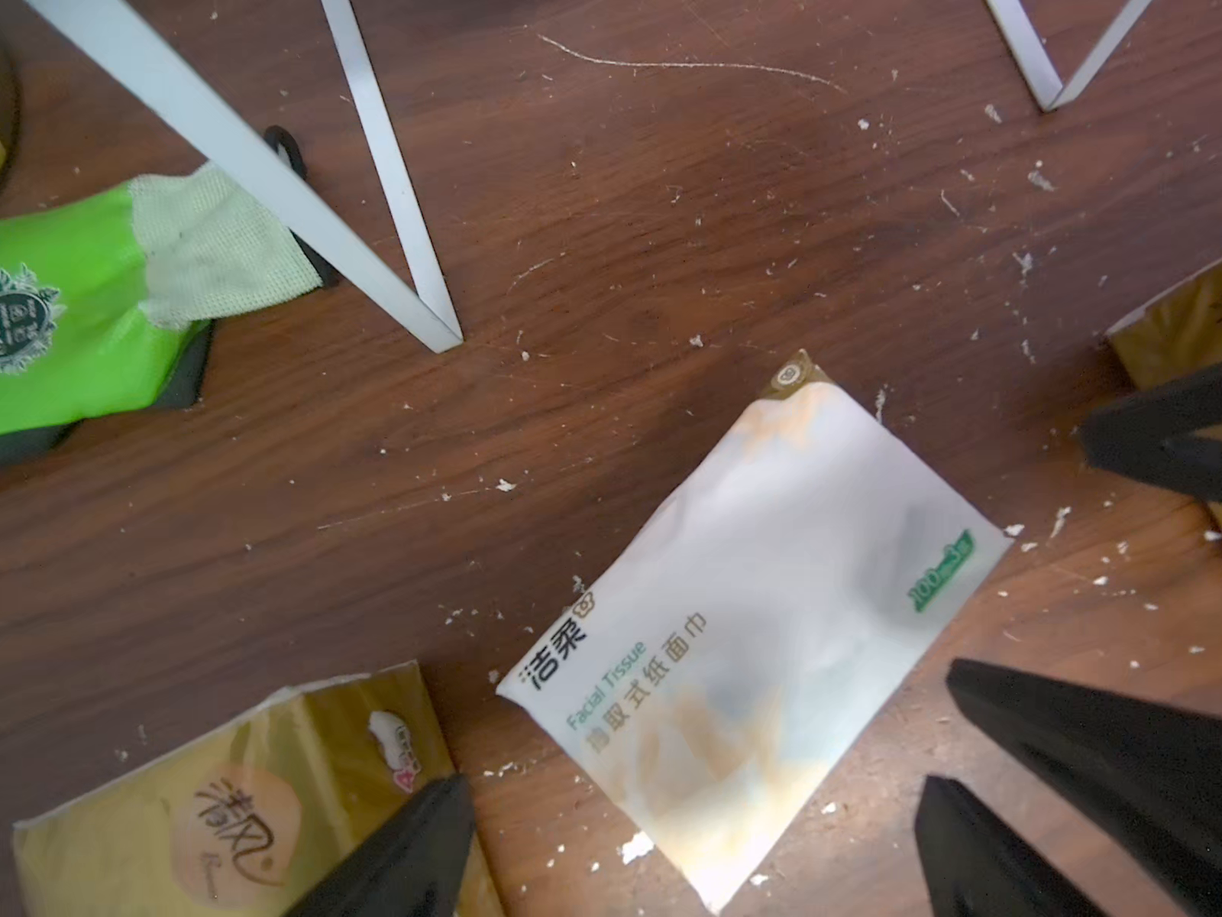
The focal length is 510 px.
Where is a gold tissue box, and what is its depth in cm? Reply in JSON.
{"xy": [210, 800], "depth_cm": 12.0}
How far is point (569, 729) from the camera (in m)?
0.136
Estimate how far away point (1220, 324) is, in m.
0.179
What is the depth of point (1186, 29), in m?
0.234
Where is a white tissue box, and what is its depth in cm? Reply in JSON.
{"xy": [748, 628], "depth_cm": 14.3}
